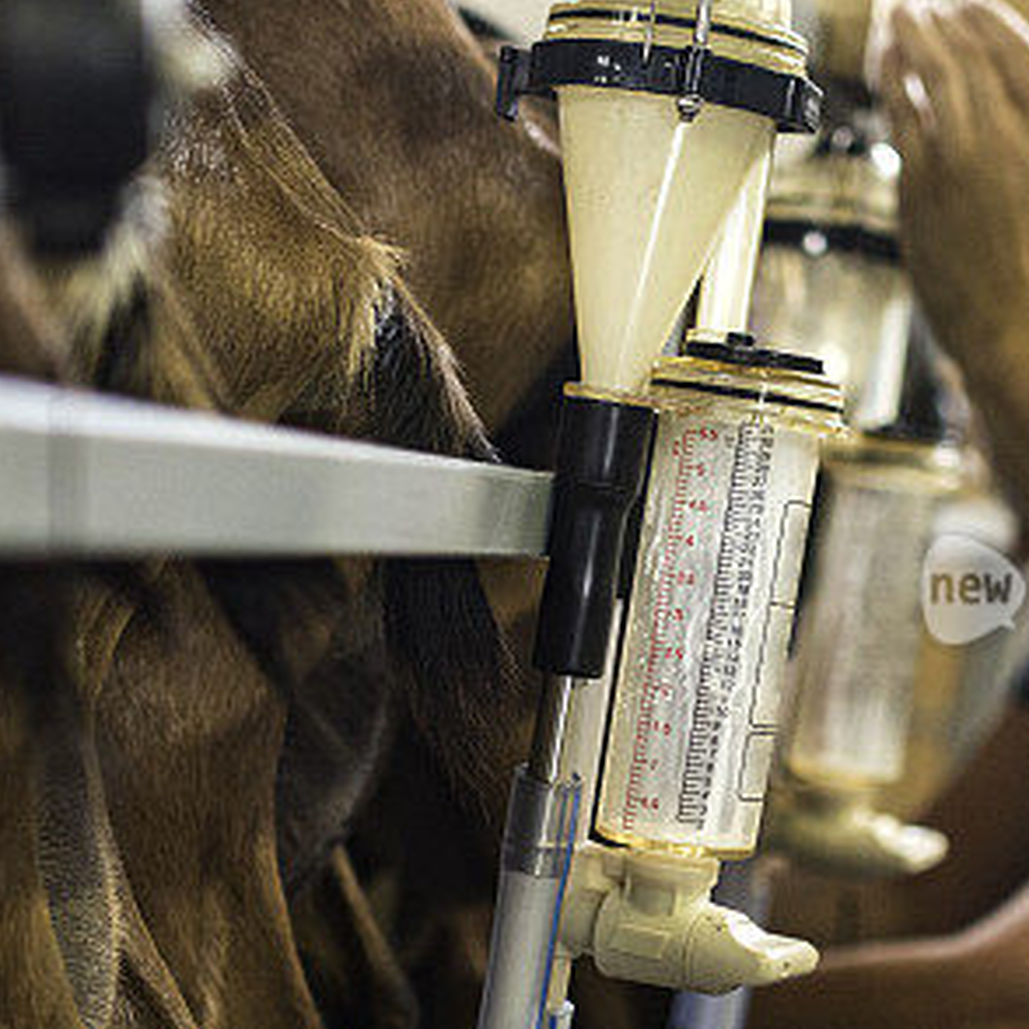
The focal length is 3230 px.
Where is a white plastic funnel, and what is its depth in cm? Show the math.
Location: (645, 215)
Edges: (607, 386), (670, 96)
Size in pixels = √((670 - 607)² + (386 - 96)²) = 297 px
Physical size ≈ 12.3 cm
Depth = focal length × physical size / size in pixels = 3230 × 12.3 / 297 = 133.8 cm
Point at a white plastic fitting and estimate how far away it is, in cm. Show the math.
Location: (670, 925)
Edges: (568, 887), (806, 971)
Size in pixels = √((806 - 568)² + (971 - 887)²) = 252 px
Physical size ≈ 10.7 cm
Depth = focal length × physical size / size in pixels = 3230 × 10.7 / 252 = 137.1 cm
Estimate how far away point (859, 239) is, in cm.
199.2
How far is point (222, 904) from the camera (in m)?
1.620
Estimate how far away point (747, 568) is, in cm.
136.2
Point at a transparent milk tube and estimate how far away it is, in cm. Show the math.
Location: (712, 600)
Edges: (670, 852), (750, 348)
Size in pixels = √((750 - 670)² + (852 - 348)²) = 510 px
Physical size ≈ 21.6 cm
Depth = focal length × physical size / size in pixels = 3230 × 21.6 / 510 = 136.8 cm
